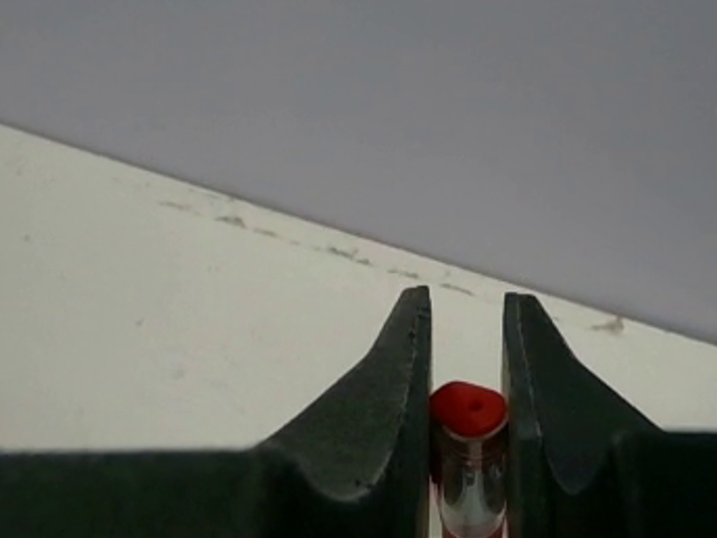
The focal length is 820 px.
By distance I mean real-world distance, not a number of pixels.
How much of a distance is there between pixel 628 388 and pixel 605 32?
18.4 centimetres

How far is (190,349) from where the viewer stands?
45.3 cm

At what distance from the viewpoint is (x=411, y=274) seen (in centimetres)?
46.2

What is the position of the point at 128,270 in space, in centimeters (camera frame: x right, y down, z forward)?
(-13.0, -0.1, 49.3)

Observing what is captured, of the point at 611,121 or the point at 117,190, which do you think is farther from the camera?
the point at 117,190

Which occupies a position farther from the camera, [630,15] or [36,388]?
[36,388]

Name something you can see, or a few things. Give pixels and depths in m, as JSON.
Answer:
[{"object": "red-capped pen", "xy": [470, 484], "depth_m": 0.118}]

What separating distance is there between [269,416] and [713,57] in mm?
267

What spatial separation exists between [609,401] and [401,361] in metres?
0.03

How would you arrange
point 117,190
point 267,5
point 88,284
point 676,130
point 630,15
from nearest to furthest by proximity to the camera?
point 630,15 < point 676,130 < point 267,5 < point 88,284 < point 117,190

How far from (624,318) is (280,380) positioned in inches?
7.13

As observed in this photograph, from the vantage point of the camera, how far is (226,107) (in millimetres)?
454

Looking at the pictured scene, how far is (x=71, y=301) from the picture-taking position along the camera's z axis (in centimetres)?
48.5

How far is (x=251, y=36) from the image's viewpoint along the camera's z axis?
0.40 metres

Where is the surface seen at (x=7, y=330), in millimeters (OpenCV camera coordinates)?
(-188, 32, 478)

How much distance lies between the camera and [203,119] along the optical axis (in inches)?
18.65

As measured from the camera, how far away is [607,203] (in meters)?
0.37

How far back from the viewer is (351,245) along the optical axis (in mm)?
482
